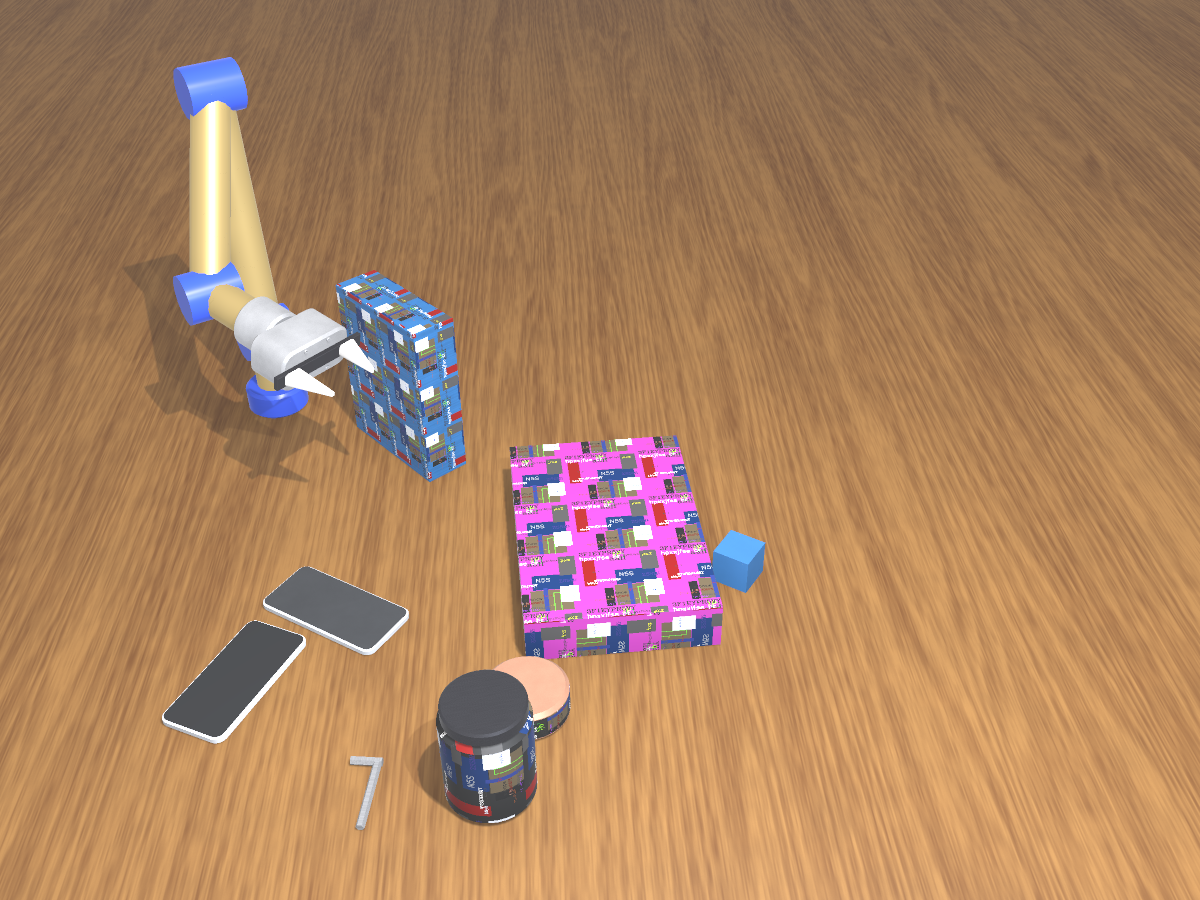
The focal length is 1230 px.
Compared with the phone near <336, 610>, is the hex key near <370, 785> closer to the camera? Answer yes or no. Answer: yes
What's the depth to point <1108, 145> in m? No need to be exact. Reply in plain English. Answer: Depth: 2.3 metres.
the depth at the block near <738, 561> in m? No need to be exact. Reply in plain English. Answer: Close to 1.3 metres.
